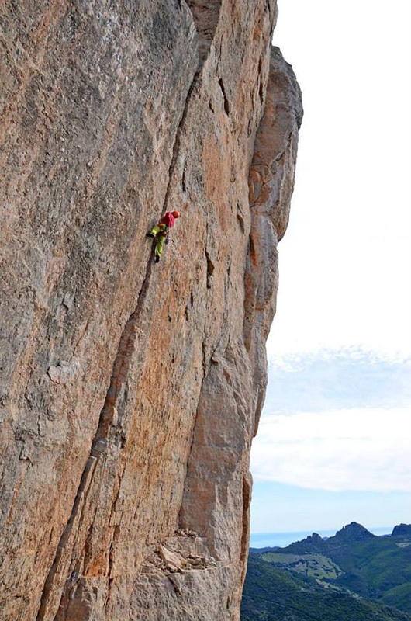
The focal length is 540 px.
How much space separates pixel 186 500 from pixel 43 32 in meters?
8.45

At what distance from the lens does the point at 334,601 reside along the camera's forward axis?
47875 millimetres

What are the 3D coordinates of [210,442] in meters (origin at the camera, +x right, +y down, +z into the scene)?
(0.11, 2.76, 11.37)

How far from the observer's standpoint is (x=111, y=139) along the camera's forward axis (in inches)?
289

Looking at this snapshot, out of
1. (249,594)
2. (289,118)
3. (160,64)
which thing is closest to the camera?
(160,64)

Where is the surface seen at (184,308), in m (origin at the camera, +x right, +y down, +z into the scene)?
(-0.38, -0.04, 10.12)

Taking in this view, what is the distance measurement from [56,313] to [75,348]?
0.61 m

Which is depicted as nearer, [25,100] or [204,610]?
[25,100]

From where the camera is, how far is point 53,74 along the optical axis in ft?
21.0

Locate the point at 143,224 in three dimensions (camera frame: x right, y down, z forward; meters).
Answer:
(-0.96, -1.31, 8.29)

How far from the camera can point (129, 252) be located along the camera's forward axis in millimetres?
7988

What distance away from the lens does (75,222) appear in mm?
6812

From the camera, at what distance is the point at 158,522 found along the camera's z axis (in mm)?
9617

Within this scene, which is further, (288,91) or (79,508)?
(288,91)

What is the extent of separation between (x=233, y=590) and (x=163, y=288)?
243 inches

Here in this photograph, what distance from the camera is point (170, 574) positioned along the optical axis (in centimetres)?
900

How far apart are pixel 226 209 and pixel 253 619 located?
36997 mm

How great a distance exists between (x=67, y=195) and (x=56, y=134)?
709mm

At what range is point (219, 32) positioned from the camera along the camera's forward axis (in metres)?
10.8

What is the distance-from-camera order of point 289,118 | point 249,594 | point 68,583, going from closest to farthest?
point 68,583 → point 289,118 → point 249,594

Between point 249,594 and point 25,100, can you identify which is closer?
point 25,100

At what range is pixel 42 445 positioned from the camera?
6426 mm

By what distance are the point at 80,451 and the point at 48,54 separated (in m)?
4.95
